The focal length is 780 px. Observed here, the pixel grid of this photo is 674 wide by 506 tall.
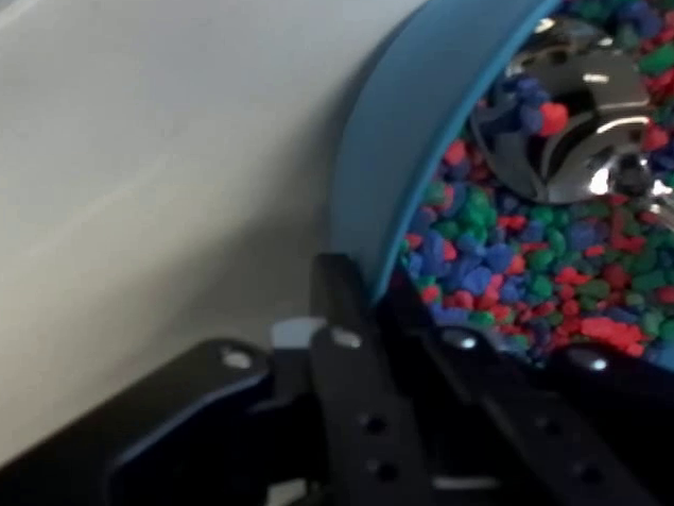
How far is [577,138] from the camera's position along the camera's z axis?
19.8cm

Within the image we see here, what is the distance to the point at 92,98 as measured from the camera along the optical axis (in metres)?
0.176

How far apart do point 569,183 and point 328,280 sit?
0.080 meters

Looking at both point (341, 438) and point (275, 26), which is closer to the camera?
point (341, 438)

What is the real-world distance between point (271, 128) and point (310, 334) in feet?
0.262

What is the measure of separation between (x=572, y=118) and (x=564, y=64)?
13 millimetres

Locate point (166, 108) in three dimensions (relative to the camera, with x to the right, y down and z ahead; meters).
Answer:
(-0.042, -0.035, 0.186)

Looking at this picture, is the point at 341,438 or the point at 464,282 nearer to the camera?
the point at 341,438

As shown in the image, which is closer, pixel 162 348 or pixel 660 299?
pixel 162 348

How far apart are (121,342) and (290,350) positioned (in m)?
0.096

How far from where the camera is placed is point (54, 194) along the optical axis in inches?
7.22

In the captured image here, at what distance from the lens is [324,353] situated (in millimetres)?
126

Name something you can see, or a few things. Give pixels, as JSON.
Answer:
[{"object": "metal spoon", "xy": [632, 171]}]

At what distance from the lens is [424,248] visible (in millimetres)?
205

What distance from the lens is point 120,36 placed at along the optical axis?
0.172 metres

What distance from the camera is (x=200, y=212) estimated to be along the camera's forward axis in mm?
206

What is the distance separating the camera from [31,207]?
7.18 inches

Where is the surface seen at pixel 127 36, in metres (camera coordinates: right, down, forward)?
(-0.048, -0.050, 0.173)
